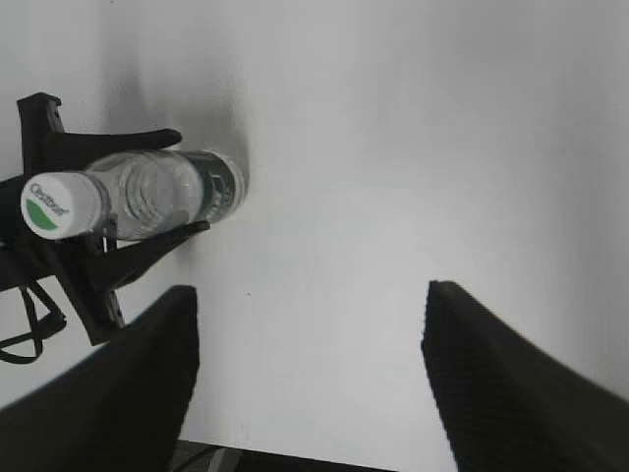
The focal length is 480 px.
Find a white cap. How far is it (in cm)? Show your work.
Pixel: (62, 202)
Opposite edges: (59, 172), (64, 237)
Size in pixels = sqrt((64 - 59)**2 + (237 - 172)**2) = 65 px
Physical size ~ 3.1 cm
Distance = focal length * physical size / size in pixels = 480 * 3.1 / 65 = 22.9 cm
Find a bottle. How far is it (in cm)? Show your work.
Pixel: (134, 196)
Opposite edges: (124, 153), (142, 239)
Size in pixels = sqrt((142 - 124)**2 + (239 - 153)**2) = 88 px
Physical size ~ 5.0 cm
Distance = focal length * physical size / size in pixels = 480 * 5.0 / 88 = 27.3 cm
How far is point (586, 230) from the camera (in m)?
0.328
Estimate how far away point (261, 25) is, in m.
0.369
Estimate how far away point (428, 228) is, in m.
0.354
